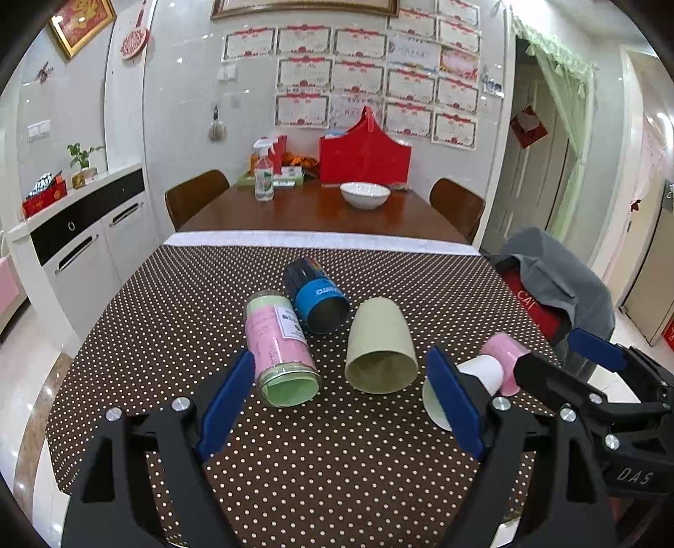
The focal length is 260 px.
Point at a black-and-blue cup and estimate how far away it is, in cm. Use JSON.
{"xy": [321, 305], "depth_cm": 32.7}
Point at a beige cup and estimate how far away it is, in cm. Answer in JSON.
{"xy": [373, 364], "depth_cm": 29.4}
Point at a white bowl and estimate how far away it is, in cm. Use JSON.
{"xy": [361, 194], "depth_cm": 76.0}
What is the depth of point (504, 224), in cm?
205.2
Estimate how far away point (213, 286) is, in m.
0.421
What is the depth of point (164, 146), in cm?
106.9
